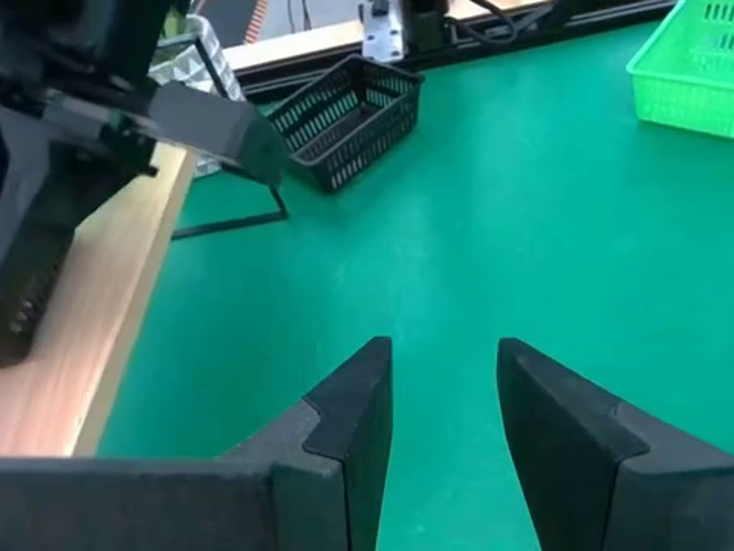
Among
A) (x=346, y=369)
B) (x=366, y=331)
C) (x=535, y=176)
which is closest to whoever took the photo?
(x=346, y=369)

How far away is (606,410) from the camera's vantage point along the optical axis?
0.224 feet

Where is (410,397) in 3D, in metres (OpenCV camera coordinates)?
(0.030, 0.084, 0.339)

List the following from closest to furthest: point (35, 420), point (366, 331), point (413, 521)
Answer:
point (35, 420), point (413, 521), point (366, 331)

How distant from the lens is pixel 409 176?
480mm

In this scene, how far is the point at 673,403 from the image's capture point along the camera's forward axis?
0.290 metres

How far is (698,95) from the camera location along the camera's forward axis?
15.25 inches

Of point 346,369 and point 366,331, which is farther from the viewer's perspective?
point 366,331

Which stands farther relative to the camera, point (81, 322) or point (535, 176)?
point (535, 176)

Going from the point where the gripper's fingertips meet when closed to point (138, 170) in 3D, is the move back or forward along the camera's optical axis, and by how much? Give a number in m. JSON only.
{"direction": "forward", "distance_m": 0.101}

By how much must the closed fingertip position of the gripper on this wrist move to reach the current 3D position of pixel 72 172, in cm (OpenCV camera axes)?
(-13.3, -6.1, 9.4)

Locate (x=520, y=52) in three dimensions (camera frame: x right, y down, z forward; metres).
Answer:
(0.180, -0.260, 0.568)

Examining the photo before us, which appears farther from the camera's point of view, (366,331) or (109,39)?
(366,331)

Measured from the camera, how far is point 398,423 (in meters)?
0.329

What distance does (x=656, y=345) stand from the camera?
1.034 feet

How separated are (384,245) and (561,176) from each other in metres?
0.169

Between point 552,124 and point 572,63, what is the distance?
0.109 metres

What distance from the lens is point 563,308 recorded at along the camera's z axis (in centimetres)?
34.9

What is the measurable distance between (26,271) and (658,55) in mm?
504

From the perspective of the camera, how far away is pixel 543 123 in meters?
0.481

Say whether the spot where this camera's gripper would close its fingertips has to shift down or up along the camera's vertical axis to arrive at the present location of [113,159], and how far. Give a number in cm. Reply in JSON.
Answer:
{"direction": "up", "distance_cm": 6.5}

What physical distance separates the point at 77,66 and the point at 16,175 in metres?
0.047

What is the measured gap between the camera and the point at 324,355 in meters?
0.378

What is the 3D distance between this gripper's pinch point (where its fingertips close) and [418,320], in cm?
26.9

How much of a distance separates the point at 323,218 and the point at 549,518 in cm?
41.4

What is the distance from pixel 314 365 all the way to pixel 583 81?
40.0 cm

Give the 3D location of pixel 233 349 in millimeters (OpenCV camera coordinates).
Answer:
(-107, 60, 404)
